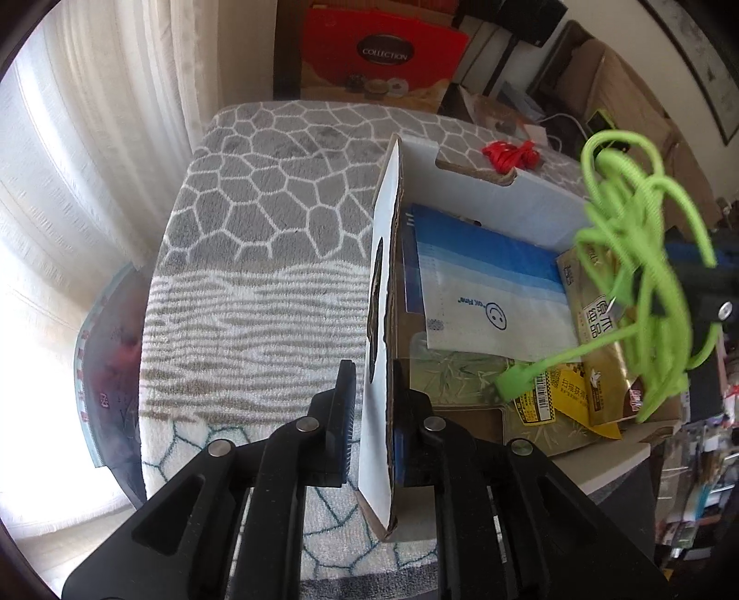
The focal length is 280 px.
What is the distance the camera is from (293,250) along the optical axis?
6.65 inches

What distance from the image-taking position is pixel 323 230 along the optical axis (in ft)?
0.58

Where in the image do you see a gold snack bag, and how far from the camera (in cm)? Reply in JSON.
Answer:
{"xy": [596, 314], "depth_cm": 15.0}

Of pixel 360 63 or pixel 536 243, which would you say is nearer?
pixel 536 243

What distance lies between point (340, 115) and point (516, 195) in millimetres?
177

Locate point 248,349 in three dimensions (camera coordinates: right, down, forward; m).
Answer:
(-0.063, 0.027, 0.142)

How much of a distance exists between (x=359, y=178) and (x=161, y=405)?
0.657ft

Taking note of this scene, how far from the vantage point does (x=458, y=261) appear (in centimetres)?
16.4

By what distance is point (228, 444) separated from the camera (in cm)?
6.5

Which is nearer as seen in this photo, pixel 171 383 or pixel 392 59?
pixel 171 383

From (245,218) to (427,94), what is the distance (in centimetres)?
58.1

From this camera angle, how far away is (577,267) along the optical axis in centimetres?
17.2

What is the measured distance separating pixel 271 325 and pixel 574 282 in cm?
21.0

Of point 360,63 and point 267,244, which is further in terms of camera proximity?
point 360,63

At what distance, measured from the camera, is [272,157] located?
7.69 inches

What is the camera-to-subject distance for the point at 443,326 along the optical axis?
144mm

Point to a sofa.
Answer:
(614,88)

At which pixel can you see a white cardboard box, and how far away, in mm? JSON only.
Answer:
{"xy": [508, 203], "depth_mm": 165}

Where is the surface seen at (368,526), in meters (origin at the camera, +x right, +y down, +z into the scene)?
(0.001, 0.118, 0.113)

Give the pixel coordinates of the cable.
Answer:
(646, 259)

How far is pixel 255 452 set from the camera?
0.07 meters
